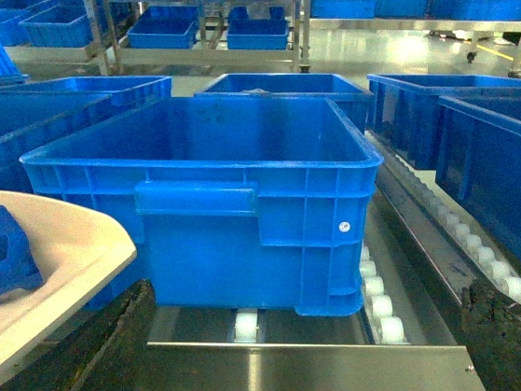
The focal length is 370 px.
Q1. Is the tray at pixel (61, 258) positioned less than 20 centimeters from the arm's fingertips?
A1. No.

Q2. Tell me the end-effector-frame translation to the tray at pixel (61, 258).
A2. 19.4 centimeters left, 12.8 centimeters down, 17.7 centimeters forward.

